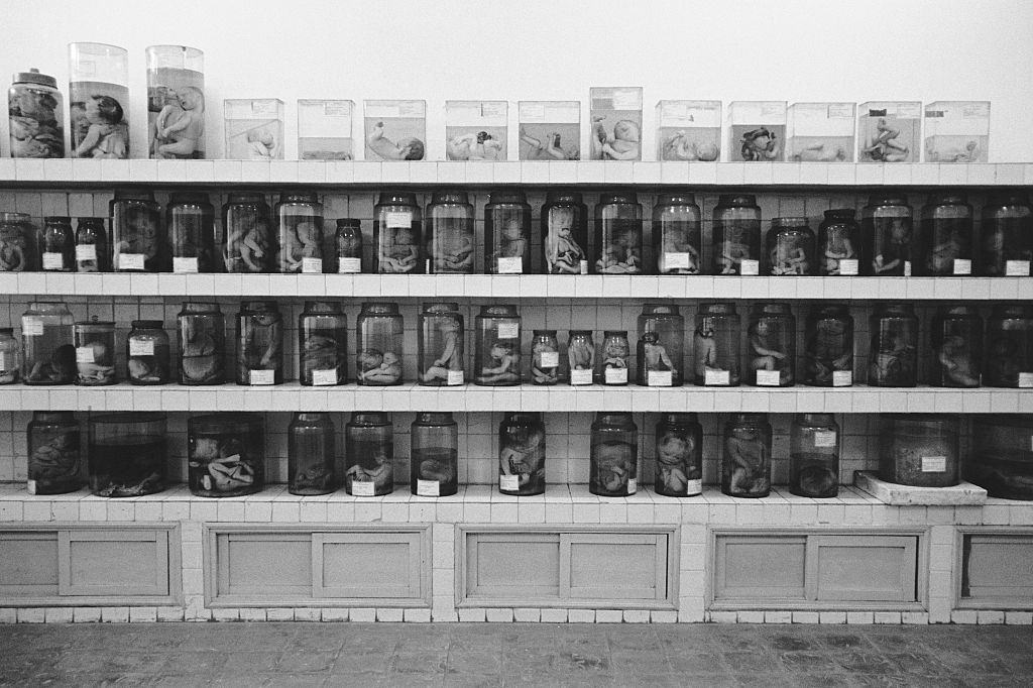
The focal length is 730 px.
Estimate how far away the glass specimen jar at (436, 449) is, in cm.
291.6
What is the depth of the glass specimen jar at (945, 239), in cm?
283.0
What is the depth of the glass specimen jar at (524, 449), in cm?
289.3
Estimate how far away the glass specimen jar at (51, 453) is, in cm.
290.8
